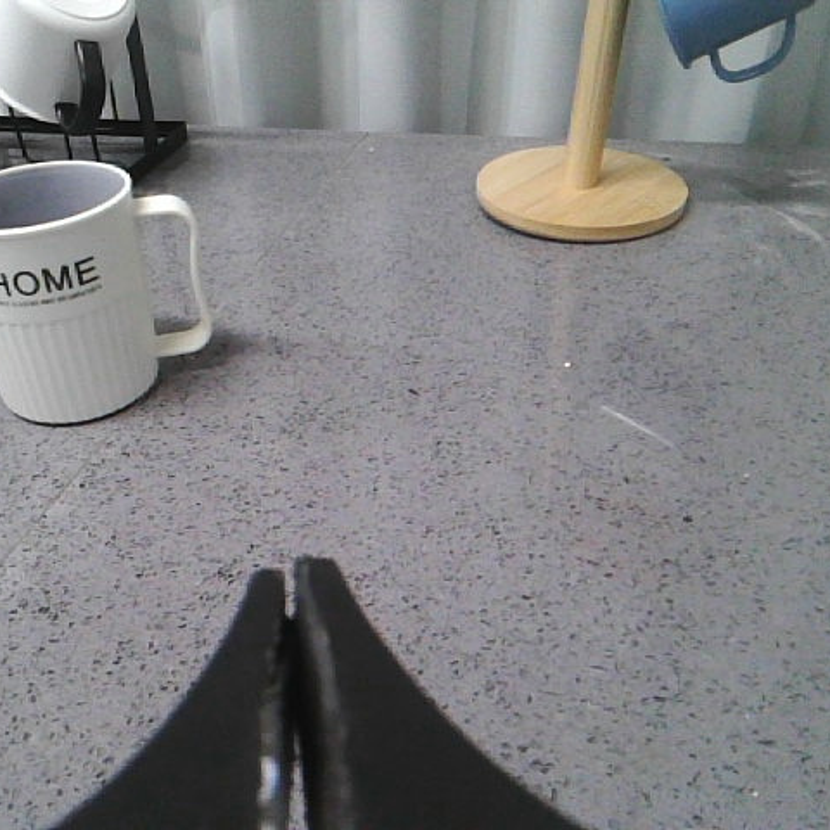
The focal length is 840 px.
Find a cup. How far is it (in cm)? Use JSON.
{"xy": [40, 241], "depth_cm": 32.0}
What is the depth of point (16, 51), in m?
0.467
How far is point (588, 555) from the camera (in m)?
0.287
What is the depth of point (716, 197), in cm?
51.6
